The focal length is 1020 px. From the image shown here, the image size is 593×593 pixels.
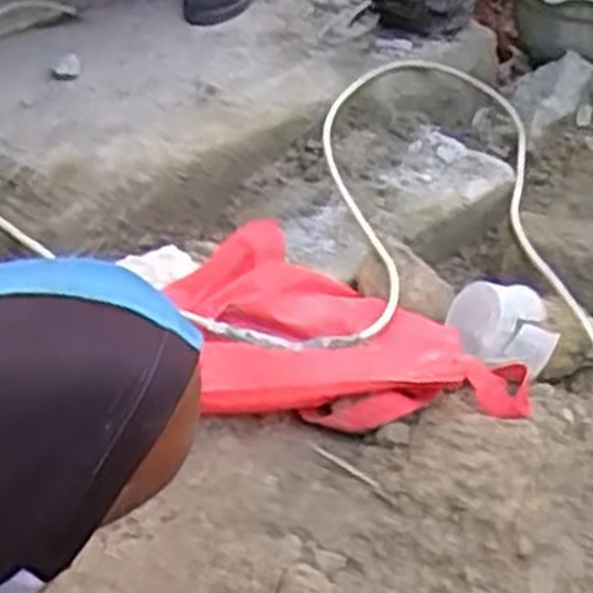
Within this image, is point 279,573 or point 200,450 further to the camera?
point 200,450

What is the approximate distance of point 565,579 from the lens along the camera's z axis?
825mm

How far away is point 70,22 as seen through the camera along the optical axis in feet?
5.446

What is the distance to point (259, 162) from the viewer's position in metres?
1.283

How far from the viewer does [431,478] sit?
0.866 m

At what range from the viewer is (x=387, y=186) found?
1.287 meters

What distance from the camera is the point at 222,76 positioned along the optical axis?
146.8cm

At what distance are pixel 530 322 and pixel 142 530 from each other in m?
0.443

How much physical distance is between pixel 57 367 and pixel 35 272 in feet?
0.145

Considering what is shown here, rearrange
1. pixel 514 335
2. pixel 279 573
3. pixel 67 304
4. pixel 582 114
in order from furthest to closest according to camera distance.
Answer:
pixel 582 114 > pixel 514 335 > pixel 279 573 > pixel 67 304

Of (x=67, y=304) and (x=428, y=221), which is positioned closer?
(x=67, y=304)

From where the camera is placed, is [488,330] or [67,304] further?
[488,330]

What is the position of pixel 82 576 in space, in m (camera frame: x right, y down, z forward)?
(-0.171, 0.225, 0.829)

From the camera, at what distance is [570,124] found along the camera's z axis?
137.9 centimetres

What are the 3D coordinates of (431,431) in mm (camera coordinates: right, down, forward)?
(121, 121, 908)

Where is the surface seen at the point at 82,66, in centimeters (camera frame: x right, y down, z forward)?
(-31.3, -33.8, 151.0)

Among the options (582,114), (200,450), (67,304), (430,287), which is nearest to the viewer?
(67,304)

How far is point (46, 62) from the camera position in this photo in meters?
1.548

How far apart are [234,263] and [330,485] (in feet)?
0.912

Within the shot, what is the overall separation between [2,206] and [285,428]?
46.4cm

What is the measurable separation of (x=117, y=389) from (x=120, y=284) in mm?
48

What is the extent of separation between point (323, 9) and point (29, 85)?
1.492 feet

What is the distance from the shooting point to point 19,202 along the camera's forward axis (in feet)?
3.883
